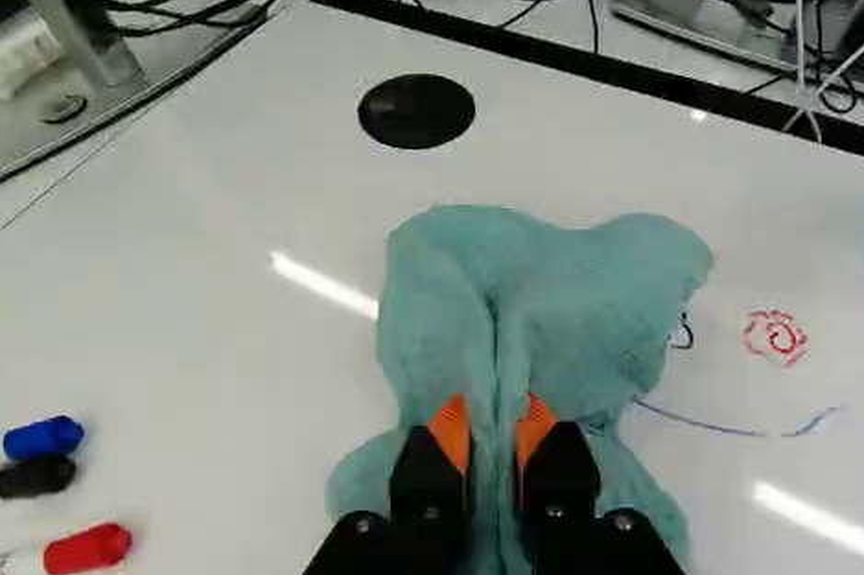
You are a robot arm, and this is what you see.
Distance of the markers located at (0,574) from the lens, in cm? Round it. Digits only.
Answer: 17
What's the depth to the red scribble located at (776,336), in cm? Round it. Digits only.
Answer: 25
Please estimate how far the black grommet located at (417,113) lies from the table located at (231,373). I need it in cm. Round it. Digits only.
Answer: 23
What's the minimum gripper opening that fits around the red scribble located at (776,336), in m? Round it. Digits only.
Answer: 0.04
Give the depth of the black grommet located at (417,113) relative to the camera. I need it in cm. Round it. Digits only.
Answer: 34
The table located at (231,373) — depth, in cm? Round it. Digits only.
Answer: 23
